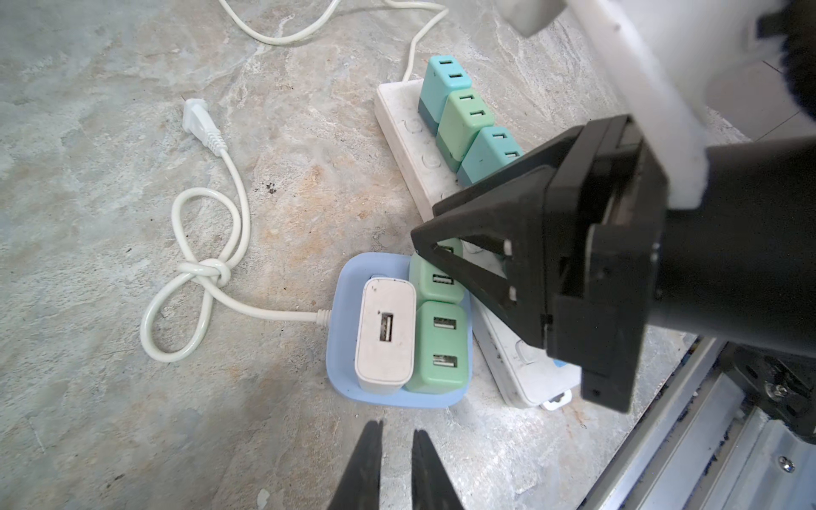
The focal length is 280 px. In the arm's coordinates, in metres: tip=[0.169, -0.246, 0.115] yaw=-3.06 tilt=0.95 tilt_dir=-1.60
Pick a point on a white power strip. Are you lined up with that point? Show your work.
White power strip: pixel (531, 379)
Where the gripper would land if lowered straight down: (373, 426)
Gap right in the picture: about 0.100 m
Gap up in the picture: about 0.025 m
Picture right, in the arm's axes = (cos(yaw), sin(yaw)) = (cos(-3.06), sin(-3.06)) = (-0.997, -0.082)
Picture up, in the arm's axes = (-sin(yaw), cos(yaw)) = (0.082, -0.997)
Move = gap right * picture right + gap up * picture up = 0.100 * (-0.997, -0.082) + 0.025 * (0.082, -0.997) = (-0.098, -0.033) m
New position = tip + move = (0.169, -0.246) + (-0.098, -0.033) = (0.071, -0.279) m
Length of the move = sqrt((-0.098)^2 + (-0.033)^2) = 0.103 m
Lined up (within 0.02 m)? 0.103 >= 0.02, so no
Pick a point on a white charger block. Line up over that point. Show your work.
White charger block: pixel (383, 360)
Where the gripper would land if lowered straight down: (373, 426)
Gap right in the picture: about -0.001 m
Gap up in the picture: about 0.027 m
Picture right, in the arm's axes = (cos(yaw), sin(yaw)) = (cos(-3.06), sin(-3.06)) = (-0.997, -0.082)
Picture up, in the arm's axes = (-sin(yaw), cos(yaw)) = (0.082, -0.997)
Move = gap right * picture right + gap up * picture up = -0.001 * (-0.997, -0.082) + 0.027 * (0.082, -0.997) = (0.003, -0.027) m
New position = tip + move = (0.169, -0.246) + (0.003, -0.027) = (0.172, -0.273) m
Length of the move = sqrt(0.003^2 + (-0.027)^2) = 0.027 m
Lined up to begin with (within 0.02 m)? 0.027 >= 0.02, so no
